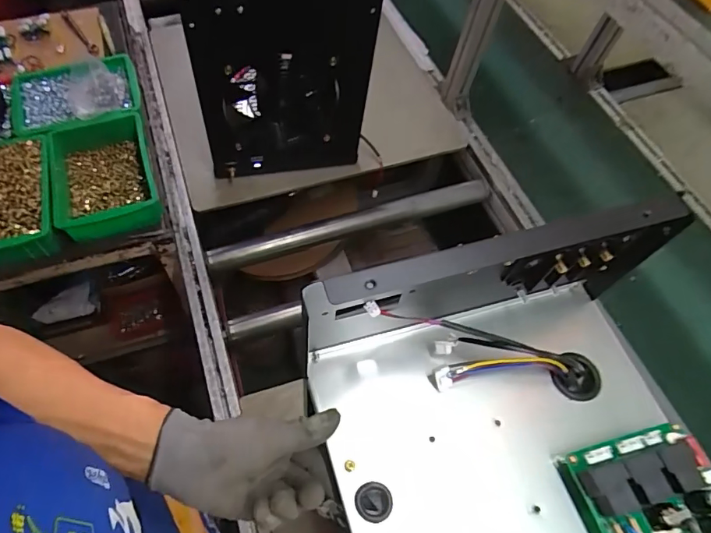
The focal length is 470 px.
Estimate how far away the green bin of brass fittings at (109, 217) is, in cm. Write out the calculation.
Opposite edges: (88, 121), (115, 235)
Actual size: about 22.3 cm
Apparent size = sqrt((115 - 88)^2 + (235 - 121)^2) = 117 px
Distance = focal length * actual size / apparent size = 470 * 22.3 / 117 = 89.6 cm
